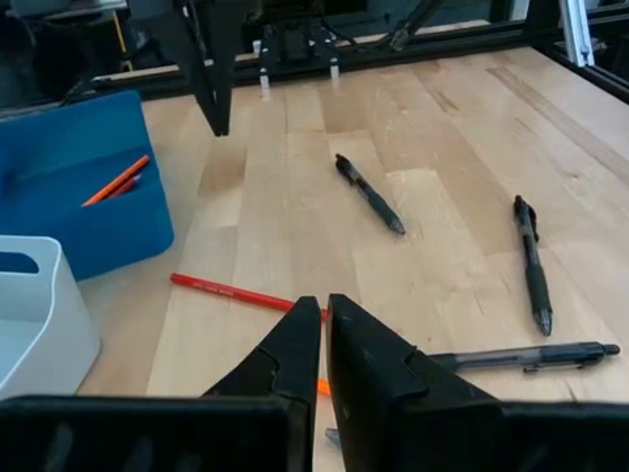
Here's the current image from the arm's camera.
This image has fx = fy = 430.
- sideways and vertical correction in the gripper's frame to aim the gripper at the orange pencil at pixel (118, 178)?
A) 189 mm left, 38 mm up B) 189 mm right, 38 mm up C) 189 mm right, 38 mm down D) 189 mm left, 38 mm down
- D)
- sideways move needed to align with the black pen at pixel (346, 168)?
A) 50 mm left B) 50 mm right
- B)
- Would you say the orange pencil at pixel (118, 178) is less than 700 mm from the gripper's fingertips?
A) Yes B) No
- A)
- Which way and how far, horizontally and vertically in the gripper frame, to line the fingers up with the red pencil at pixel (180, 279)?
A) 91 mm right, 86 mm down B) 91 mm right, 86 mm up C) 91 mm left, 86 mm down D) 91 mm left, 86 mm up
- C)
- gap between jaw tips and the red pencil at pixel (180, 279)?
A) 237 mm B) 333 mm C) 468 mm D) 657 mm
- A)
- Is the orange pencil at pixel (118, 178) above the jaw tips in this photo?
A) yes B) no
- A)
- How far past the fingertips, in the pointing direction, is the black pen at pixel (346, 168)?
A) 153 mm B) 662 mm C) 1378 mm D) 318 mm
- D)
